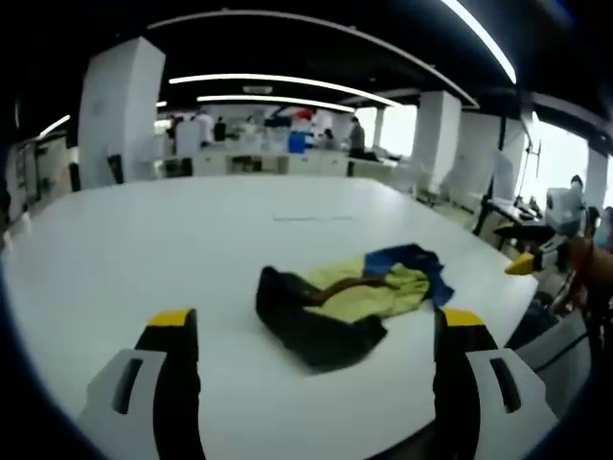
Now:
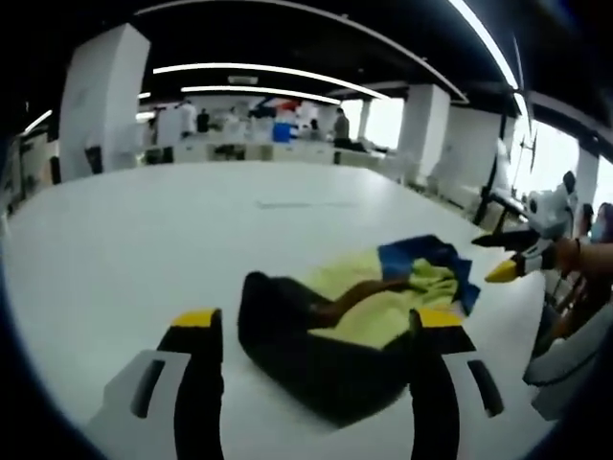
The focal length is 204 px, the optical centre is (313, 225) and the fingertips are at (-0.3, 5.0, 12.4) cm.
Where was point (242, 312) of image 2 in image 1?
[259, 293]
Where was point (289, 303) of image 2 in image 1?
[290, 289]
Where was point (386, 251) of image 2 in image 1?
[371, 257]
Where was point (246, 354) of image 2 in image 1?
[260, 320]
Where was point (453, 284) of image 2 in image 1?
[425, 284]
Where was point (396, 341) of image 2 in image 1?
[363, 320]
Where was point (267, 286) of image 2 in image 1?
[277, 277]
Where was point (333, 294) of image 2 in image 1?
[323, 285]
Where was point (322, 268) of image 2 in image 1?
[319, 268]
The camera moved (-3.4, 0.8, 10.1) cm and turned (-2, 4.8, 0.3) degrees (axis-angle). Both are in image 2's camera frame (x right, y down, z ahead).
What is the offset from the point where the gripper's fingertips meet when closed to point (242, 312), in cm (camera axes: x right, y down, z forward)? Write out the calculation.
In image 1: (259, 293)
Lens distortion: too large to triangulate
Depth by eye ≈ 14.4 cm
Right of the camera ≈ -5.6 cm
Down from the camera ≈ 6.9 cm
Offset = (right, down, depth) - fingertips = (-5.6, 6.9, 14.4) - (-0.3, 5.0, 12.4) = (-5.3, 1.9, 2.0) cm
Between the fingers? no
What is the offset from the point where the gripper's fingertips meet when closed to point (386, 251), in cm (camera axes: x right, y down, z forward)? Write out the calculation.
In image 1: (371, 257)
Lens distortion: small
With the camera's turn undone = (371, 257) rotated by (2, -4.8, -0.3) degrees = (353, 249)
Shift in x = 353 - 386 = -33 px
Pixels from centre = 353 - 313 = 40 px
Depth = (focal length * move right - pixels from centre * move ahead) / shift = (204 * (-3.4) - 40 * 10.1) / (-33) = (-693.6 - 404) / (-33) = -1097.6 / (-33) = 33.3 cm
Right of the camera ≈ 12.5 cm
Down from the camera ≈ 4.5 cm
Offset = (right, down, depth) - fingertips = (12.5, 4.5, 33.3) - (-0.3, 5.0, 12.4) = (12.8, -0.5, 20.9) cm
Between the fingers? no
